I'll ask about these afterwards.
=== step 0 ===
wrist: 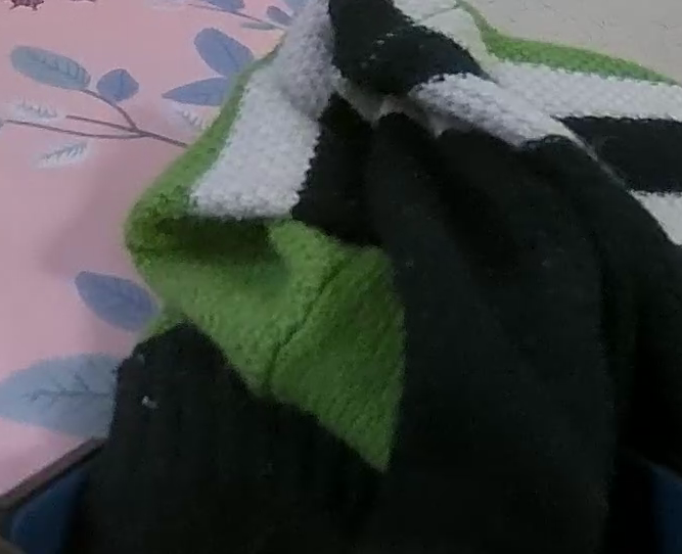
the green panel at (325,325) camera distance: 13.9 cm.
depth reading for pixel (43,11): 32.9 cm.
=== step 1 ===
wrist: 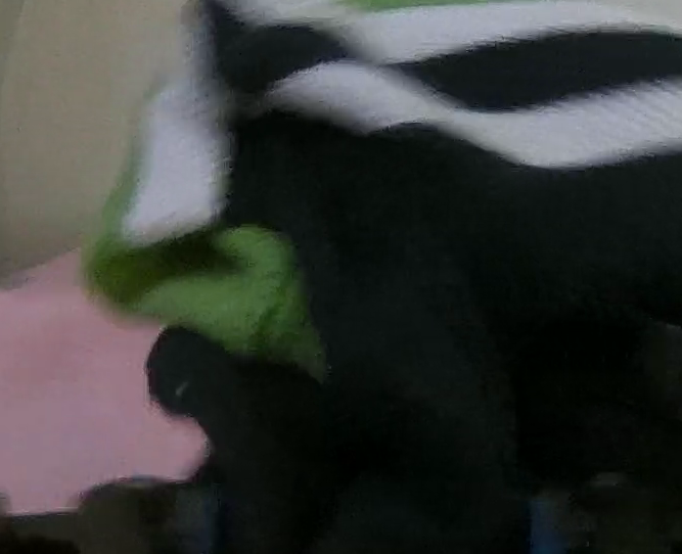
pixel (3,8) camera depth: 47.7 cm.
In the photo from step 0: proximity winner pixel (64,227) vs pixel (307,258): Pixel (307,258).
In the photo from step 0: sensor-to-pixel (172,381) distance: 14.0 cm.
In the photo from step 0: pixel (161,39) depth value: 33.6 cm.
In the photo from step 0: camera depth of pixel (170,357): 14.7 cm.
